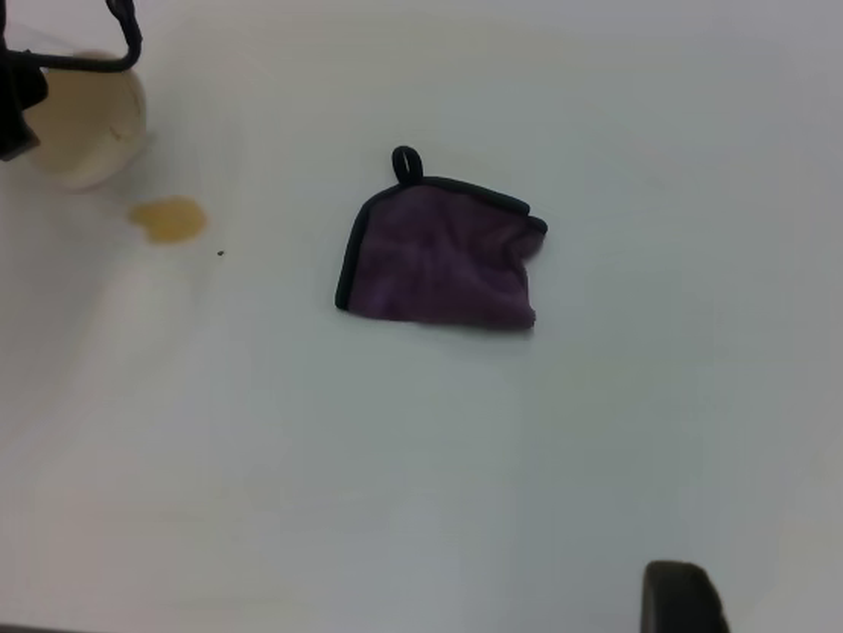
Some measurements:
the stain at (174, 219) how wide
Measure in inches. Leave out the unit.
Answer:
1.5
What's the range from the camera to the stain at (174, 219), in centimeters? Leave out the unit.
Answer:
59.1
